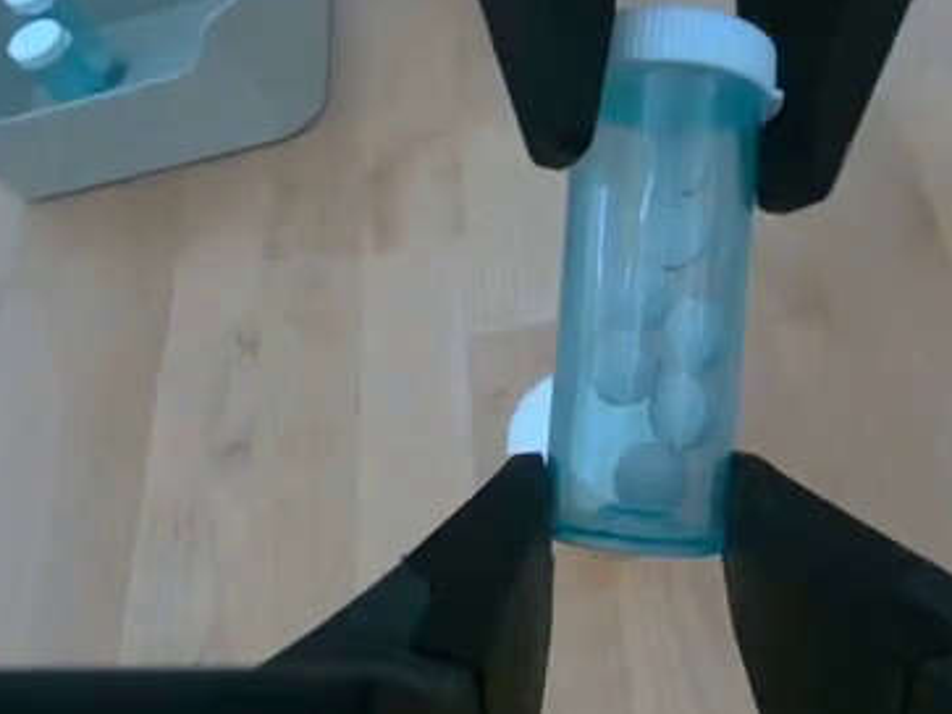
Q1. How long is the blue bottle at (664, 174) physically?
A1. It measures roughly 6.1 cm.

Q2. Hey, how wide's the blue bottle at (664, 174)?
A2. Around 2.1 cm, I'd say.

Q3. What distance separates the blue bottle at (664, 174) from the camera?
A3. I'd say 9.6 cm.

